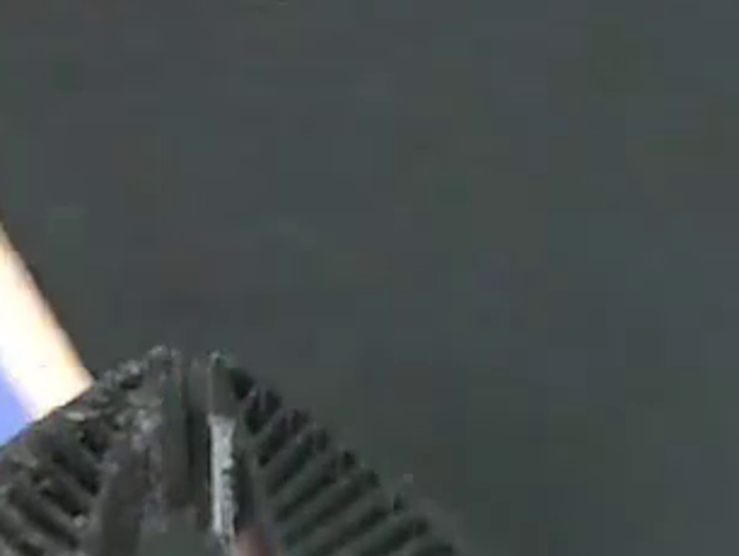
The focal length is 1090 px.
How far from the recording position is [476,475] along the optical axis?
0.917 ft

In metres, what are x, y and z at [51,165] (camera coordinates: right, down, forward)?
(-0.069, -0.024, 0.232)

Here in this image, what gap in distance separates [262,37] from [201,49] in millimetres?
15

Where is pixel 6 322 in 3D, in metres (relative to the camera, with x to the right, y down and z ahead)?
(-0.077, 0.010, 0.228)

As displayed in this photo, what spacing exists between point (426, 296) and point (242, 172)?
0.183 feet

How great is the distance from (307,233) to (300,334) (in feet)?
0.079

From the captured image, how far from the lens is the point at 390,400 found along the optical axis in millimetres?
268

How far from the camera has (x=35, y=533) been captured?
98 mm

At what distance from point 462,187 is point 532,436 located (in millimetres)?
66

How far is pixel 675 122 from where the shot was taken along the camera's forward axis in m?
0.305

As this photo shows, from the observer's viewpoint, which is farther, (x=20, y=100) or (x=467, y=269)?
(x=467, y=269)

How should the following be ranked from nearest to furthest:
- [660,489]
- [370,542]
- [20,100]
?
[370,542] → [20,100] → [660,489]

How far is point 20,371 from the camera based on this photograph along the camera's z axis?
23.0 centimetres

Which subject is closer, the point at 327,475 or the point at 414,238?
the point at 327,475

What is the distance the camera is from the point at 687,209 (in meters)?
0.307

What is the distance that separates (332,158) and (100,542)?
171mm

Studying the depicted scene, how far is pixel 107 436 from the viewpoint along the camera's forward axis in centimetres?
11.4

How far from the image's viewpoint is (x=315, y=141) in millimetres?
259

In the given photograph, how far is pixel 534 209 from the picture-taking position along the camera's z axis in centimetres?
28.6

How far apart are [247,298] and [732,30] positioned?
0.159 metres

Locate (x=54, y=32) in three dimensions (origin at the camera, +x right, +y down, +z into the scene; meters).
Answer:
(-0.068, -0.053, 0.232)

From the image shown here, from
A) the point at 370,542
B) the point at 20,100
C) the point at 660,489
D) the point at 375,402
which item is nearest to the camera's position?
the point at 370,542

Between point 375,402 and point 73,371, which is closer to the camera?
point 73,371
